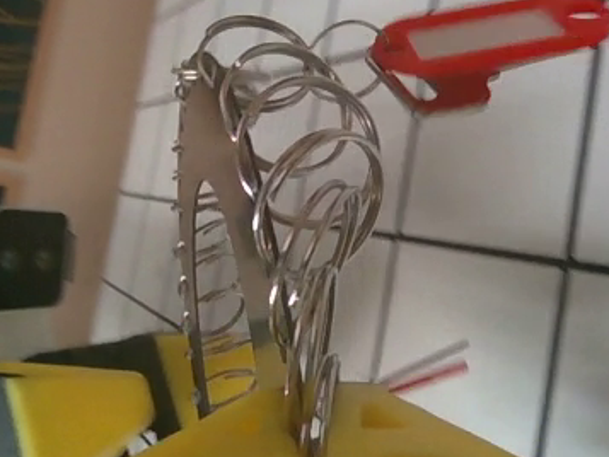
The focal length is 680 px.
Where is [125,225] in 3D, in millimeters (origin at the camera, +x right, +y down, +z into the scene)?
(-193, -4, 727)

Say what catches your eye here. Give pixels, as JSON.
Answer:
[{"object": "keyring", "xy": [328, 87]}, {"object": "red tag", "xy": [488, 45]}]

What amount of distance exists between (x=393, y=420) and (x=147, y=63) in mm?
733

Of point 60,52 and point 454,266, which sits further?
point 60,52

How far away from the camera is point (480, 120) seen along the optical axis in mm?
294

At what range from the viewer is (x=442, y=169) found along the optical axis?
0.310 m

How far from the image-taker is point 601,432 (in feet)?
0.743

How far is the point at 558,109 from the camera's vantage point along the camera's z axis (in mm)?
258

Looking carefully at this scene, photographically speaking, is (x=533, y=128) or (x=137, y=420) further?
(x=533, y=128)

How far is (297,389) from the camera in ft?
0.295

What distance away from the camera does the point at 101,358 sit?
0.282 metres

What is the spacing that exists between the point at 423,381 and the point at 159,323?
34.4 cm

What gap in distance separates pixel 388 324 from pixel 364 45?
0.160m

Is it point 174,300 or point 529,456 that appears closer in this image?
point 529,456

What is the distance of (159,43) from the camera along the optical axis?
73.2 centimetres

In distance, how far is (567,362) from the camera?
24.1cm

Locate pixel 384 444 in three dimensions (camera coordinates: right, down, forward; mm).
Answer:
(9, 24, 76)

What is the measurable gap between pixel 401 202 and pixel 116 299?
457 mm
